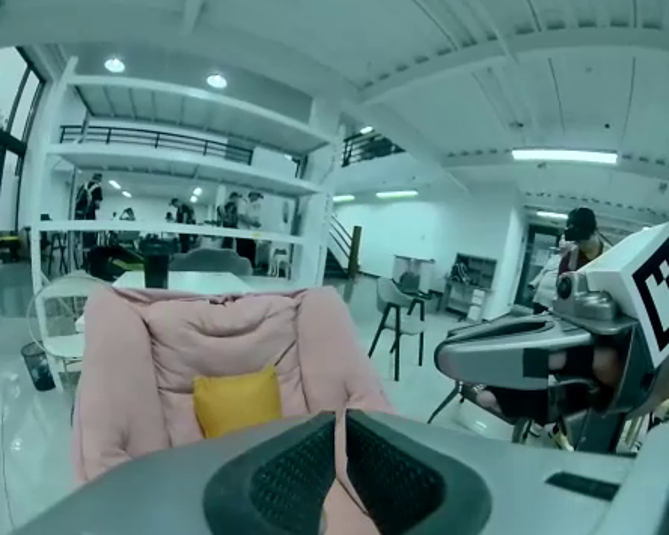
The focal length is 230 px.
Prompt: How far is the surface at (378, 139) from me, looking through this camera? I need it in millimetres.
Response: 5250

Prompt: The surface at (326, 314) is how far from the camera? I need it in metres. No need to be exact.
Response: 0.63

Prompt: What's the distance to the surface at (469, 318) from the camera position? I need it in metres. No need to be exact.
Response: 4.12

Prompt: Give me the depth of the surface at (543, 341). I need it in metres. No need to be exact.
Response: 0.10

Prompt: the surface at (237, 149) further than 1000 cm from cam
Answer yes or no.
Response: No.

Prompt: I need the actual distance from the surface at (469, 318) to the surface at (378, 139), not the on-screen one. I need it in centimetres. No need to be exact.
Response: 461

